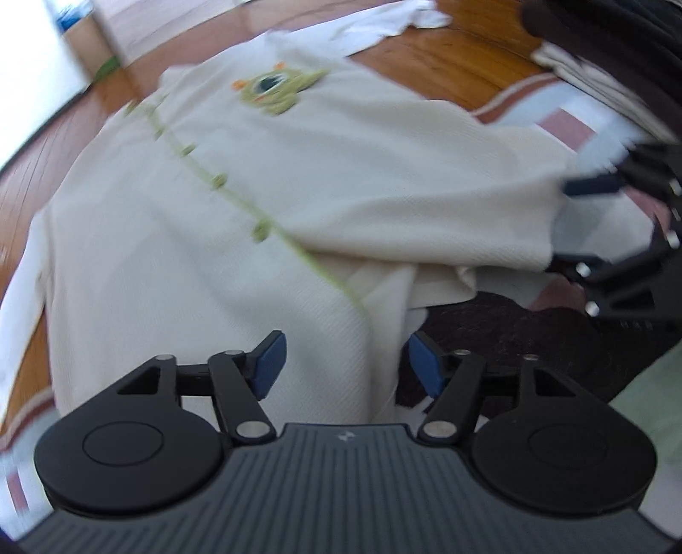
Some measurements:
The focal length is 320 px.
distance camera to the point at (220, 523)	0.036 meters
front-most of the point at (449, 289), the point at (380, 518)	the point at (380, 518)
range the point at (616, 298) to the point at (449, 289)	0.120 meters
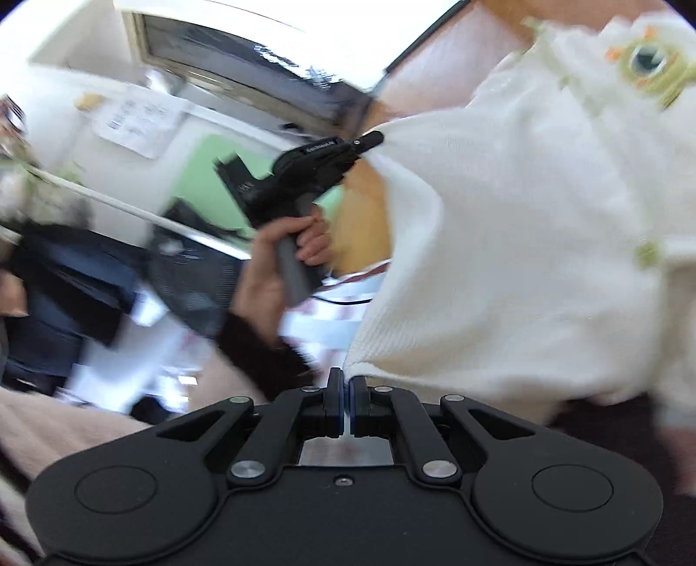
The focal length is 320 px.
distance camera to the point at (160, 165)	0.970 meters
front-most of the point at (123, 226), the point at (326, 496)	the point at (326, 496)
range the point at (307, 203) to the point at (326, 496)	0.330 meters
